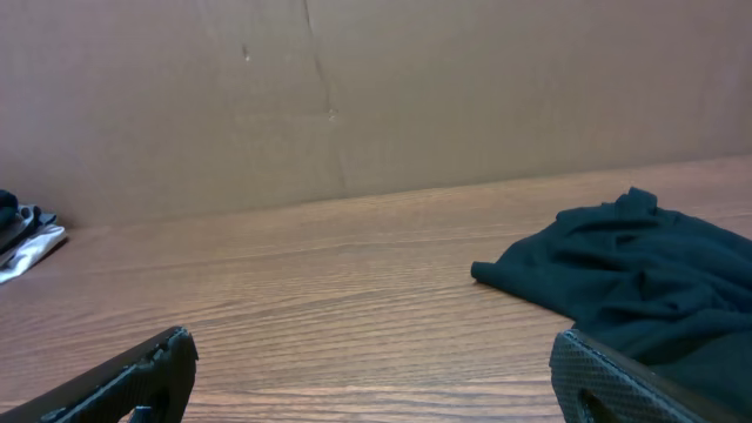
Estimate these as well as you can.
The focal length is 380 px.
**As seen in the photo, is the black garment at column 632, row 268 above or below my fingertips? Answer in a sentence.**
In the photo, the black garment at column 632, row 268 is above the fingertips.

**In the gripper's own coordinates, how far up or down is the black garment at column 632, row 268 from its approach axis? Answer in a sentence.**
For the arm to point straight at the black garment at column 632, row 268, its up/down shift in the gripper's own frame is 11.9 cm down.

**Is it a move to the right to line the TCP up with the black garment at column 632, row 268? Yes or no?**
yes

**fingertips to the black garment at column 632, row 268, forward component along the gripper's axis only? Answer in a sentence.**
Along the gripper's pointing direction, the black garment at column 632, row 268 lies ahead of the fingertips by 21.9 cm.

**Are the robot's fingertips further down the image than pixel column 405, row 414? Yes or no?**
No.

